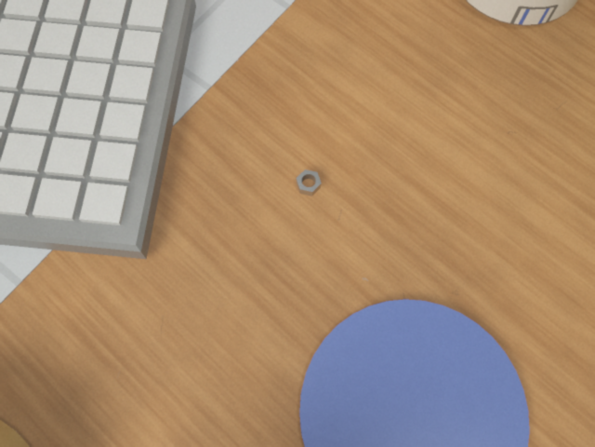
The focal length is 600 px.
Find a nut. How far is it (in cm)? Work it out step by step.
Position in the image: (310, 176)
Edge pixels: (308, 170), (308, 195)
Size in pixels = 195 - 170 = 25 px
Real size ≈ 1.1 cm
Distance = focal length * real size / size in pixels = 600 * 1.1 / 25 = 26.4 cm
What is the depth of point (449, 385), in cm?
23.2
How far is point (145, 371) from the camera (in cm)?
23.6
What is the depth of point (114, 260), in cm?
25.2
